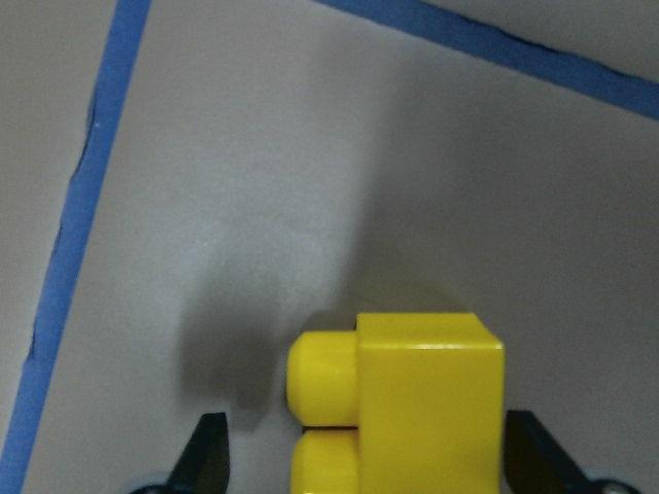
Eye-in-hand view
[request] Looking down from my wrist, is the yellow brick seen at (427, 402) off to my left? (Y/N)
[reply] N
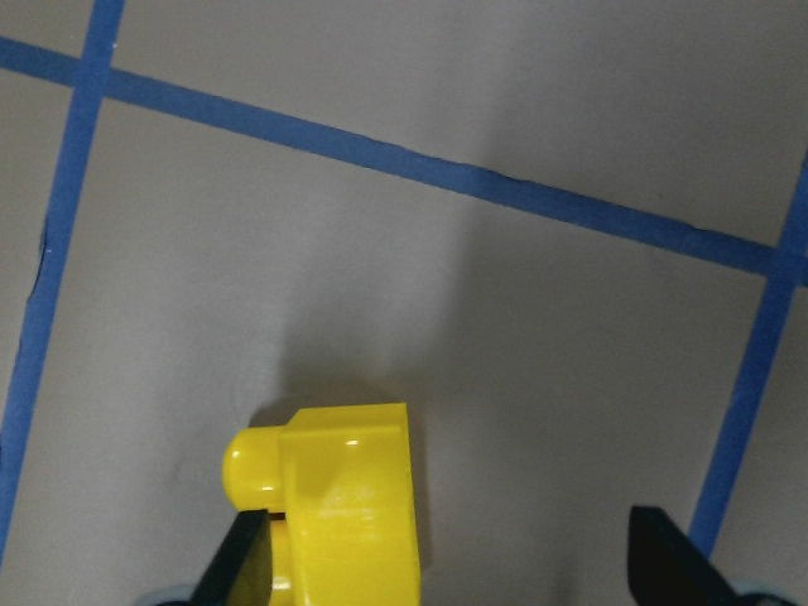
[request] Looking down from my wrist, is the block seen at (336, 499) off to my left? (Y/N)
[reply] Y
